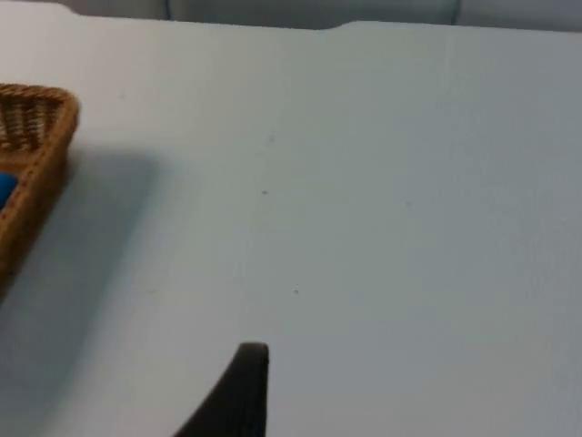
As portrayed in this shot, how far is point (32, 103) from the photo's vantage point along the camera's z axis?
0.547 metres

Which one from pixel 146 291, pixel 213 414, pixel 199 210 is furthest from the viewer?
pixel 199 210

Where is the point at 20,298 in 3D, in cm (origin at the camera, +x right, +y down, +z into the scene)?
(-22.5, 5.3, 46.7)

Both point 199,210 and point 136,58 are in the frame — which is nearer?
point 199,210

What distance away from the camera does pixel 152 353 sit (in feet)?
1.409

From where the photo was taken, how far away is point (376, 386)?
40.6 centimetres

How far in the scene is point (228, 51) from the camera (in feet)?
2.314

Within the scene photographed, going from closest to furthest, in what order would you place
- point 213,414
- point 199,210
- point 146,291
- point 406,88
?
point 213,414 → point 146,291 → point 199,210 → point 406,88

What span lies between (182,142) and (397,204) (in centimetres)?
23.8

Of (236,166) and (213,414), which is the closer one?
(213,414)

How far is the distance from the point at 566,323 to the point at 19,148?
0.537 m

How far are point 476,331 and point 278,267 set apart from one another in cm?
16.9

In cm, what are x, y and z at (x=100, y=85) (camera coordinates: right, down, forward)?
(-22.5, -17.8, 66.5)

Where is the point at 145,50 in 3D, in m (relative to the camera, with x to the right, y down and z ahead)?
(-0.185, -0.235, 0.713)

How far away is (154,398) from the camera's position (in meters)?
0.406

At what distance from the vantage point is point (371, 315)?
17.54 inches

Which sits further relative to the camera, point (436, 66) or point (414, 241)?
point (436, 66)

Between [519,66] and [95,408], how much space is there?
1.917ft

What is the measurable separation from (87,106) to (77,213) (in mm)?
170

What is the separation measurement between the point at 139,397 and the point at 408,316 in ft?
0.704

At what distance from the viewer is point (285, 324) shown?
44.2 centimetres

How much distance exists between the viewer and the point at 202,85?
66.0cm

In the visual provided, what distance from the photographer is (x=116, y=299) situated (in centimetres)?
46.3
